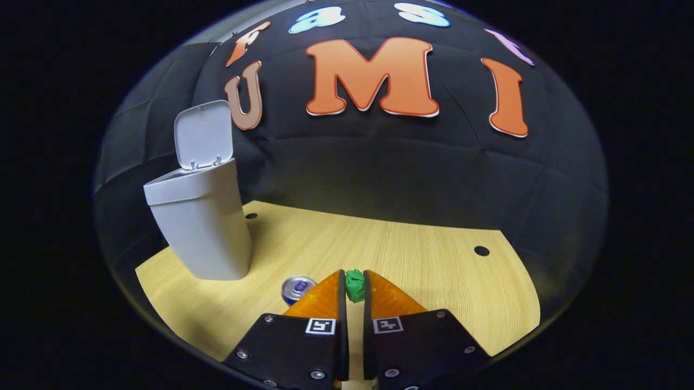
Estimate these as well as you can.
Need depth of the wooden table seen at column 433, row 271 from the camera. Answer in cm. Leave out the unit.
33.0
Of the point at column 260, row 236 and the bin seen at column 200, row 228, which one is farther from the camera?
point at column 260, row 236
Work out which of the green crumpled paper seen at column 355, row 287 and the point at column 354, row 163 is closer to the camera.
green crumpled paper seen at column 355, row 287
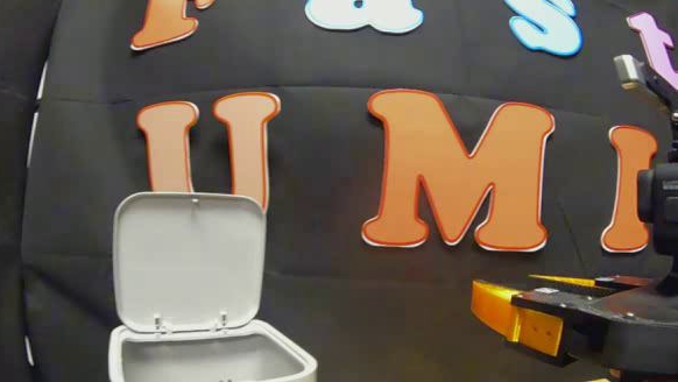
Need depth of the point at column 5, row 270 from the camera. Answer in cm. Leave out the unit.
56.7
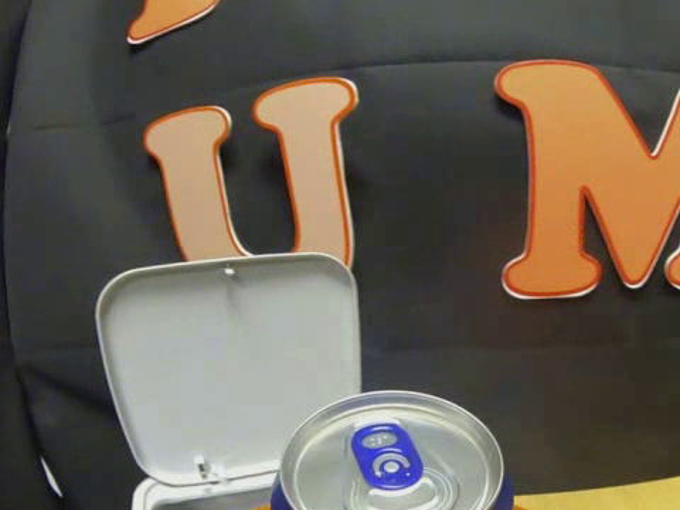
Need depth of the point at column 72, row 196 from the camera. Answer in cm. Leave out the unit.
64.8
